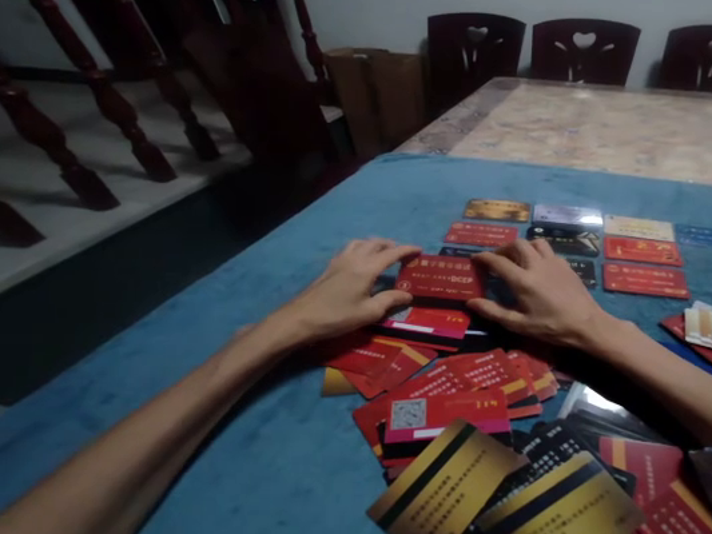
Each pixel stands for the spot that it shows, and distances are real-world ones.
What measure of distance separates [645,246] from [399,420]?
36.6 centimetres

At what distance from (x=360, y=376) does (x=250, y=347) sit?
0.094 m

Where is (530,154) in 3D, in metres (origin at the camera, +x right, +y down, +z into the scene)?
(0.304, -0.266, 0.681)

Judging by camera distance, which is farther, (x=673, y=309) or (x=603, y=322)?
(x=673, y=309)

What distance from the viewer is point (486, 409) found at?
0.306m

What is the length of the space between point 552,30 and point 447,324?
169.6 centimetres

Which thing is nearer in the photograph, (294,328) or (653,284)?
(294,328)

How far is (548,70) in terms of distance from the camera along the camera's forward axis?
141.4 cm

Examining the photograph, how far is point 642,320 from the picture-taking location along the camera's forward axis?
0.346m

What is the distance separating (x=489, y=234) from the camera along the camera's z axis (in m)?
0.490

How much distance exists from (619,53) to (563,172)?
1284 mm

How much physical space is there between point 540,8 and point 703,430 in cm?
185.6

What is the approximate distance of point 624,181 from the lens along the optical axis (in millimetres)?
566

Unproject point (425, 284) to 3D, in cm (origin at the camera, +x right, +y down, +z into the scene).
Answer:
(6.6, 2.2, 39.9)

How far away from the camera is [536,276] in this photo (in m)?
0.326

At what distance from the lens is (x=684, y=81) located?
4.039 feet

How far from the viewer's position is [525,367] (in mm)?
326

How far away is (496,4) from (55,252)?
1849 mm

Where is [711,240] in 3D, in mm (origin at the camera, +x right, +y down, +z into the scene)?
(437, -37, 420)

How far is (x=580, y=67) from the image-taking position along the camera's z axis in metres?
1.370
